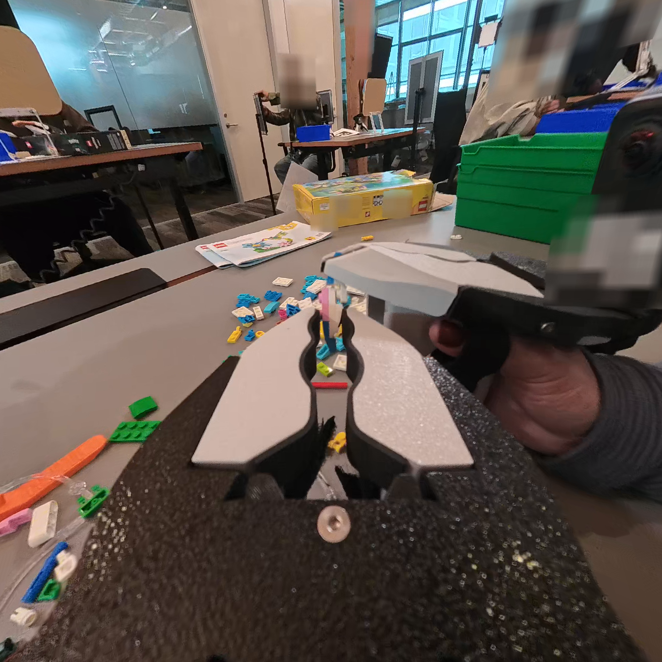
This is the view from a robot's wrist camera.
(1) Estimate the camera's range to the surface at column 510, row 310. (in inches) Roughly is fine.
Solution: About 4 inches
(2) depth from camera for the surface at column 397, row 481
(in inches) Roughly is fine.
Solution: About 2 inches
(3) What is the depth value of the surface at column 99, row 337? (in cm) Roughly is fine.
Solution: About 32 centimeters
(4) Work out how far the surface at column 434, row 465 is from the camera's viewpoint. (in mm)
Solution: About 63 millimeters
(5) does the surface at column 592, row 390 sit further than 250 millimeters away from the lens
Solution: No
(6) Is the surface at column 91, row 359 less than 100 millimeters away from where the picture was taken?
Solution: No
